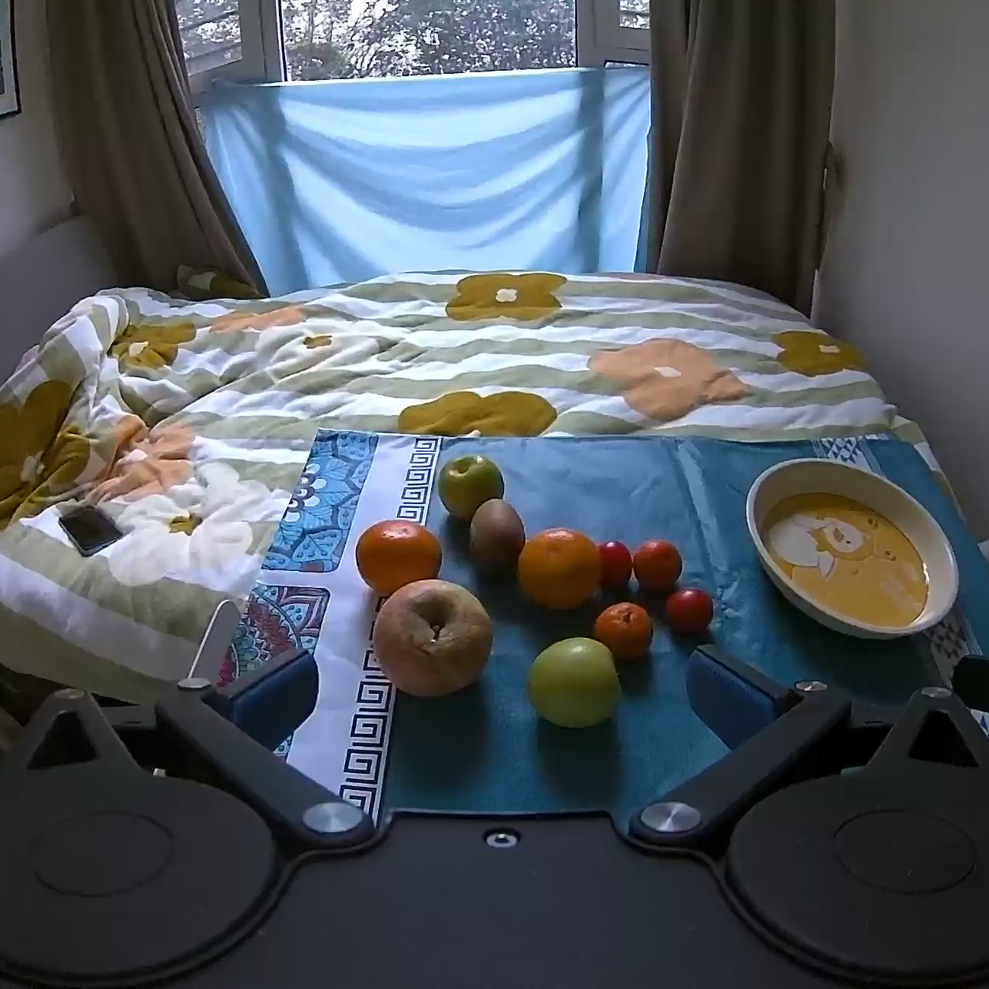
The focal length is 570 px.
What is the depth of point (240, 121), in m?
1.280
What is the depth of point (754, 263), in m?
1.465
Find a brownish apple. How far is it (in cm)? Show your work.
Position in the image: (433, 629)
Edge pixels: (406, 584), (459, 690)
Apparent size = √((459 - 406)² + (690 - 584)²) = 119 px
Real size ≈ 7.1 cm
Depth = focal length · real size / apparent size = 570 · 7.1 / 119 = 34.0 cm
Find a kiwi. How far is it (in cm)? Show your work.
Position in the image: (496, 532)
Edge pixels: (497, 499), (497, 573)
Apparent size = 573 - 499 = 74 px
Real size ≈ 5.7 cm
Depth = focal length · real size / apparent size = 570 · 5.7 / 74 = 43.9 cm
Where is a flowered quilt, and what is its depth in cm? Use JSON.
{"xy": [176, 414], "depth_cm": 100.6}
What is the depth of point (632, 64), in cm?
122.6
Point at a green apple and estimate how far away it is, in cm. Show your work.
Position in the image: (471, 480)
Edge pixels: (441, 501), (496, 465)
Apparent size = √((496 - 441)² + (501 - 465)²) = 66 px
Real size ≈ 5.2 cm
Depth = focal length · real size / apparent size = 570 · 5.2 / 66 = 44.9 cm
